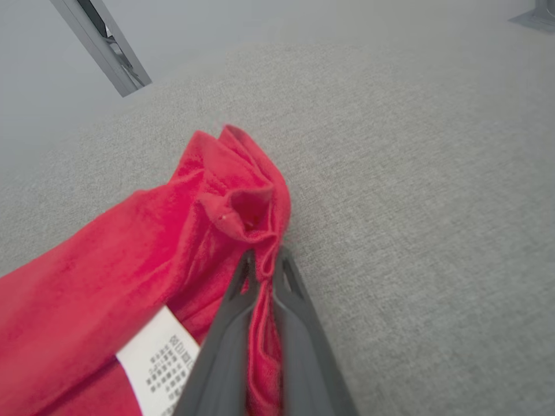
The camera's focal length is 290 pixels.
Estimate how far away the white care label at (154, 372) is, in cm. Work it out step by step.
Actual size ≈ 2.6 cm
Endpoints: (134, 393), (191, 336)
Apparent size = √((191 − 134)² + (393 − 336)²) = 81 px
Distance from the camera = focal length × actual size / apparent size = 290 × 2.6 / 81 = 9.3 cm
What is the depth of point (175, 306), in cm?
11.3
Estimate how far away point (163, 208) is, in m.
0.134
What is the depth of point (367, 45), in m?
0.215
